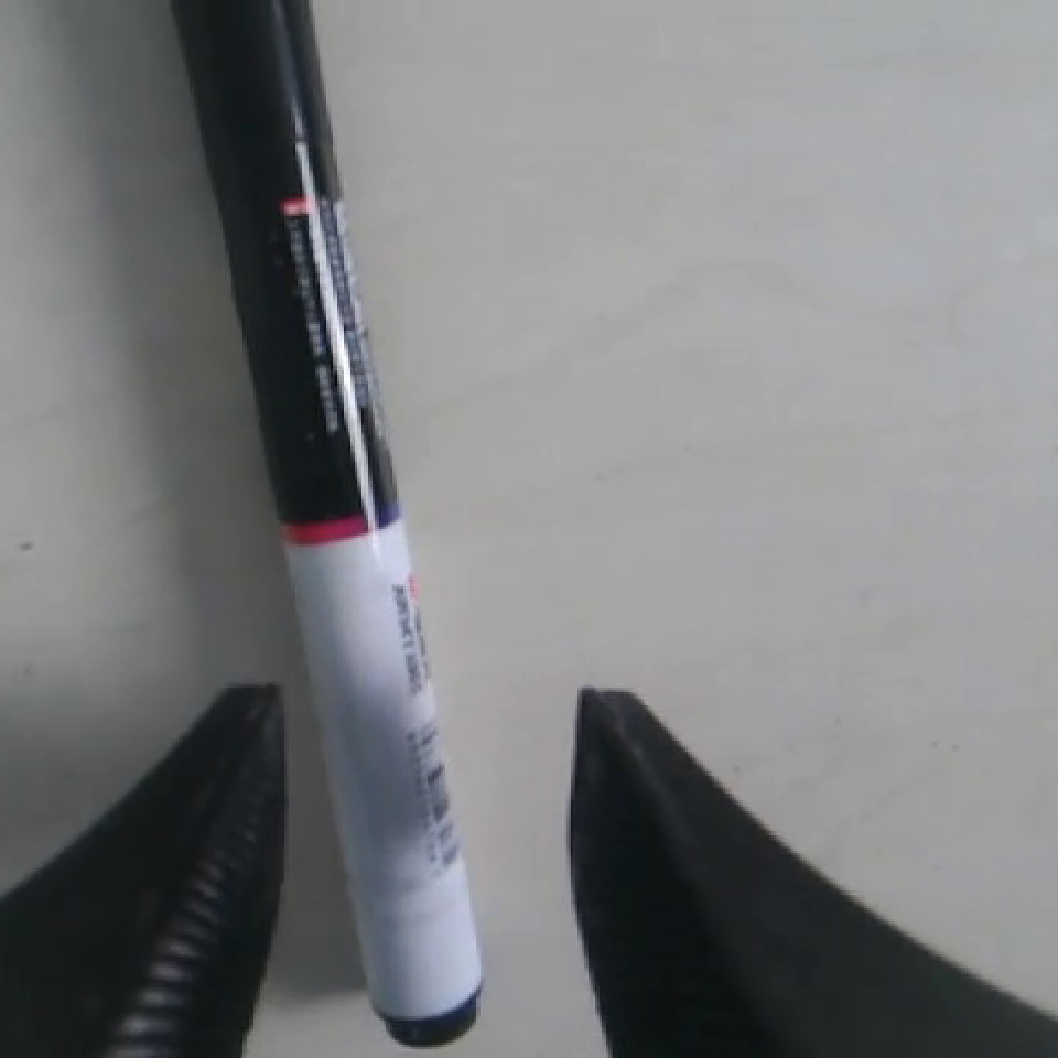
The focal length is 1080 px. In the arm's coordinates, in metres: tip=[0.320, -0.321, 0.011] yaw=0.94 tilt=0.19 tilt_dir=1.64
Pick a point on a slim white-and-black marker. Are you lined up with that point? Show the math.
Slim white-and-black marker: at (358, 664)
Where the gripper would land: (428, 716)
Gap right in the picture ≈ -0.009 m
Gap up in the picture ≈ 0.007 m
Picture right, in the arm's axes = (cos(yaw), sin(yaw)) = (cos(0.94), sin(0.94)) = (0.590, 0.808)
Picture up, in the arm's axes = (-sin(yaw), cos(yaw)) = (-0.808, 0.590)
Move = gap right × picture right + gap up × picture up = -0.009 × (0.590, 0.808) + 0.007 × (-0.808, 0.590) = (-0.011, -0.003) m
Goal = tip + move = (0.320, -0.321) + (-0.011, -0.003) = (0.309, -0.324) m
Distance to move = √((-0.011)² + (-0.003)²) = 0.011 m
Lined up (within 0.02 m)? 0.011 < 0.02, so yes
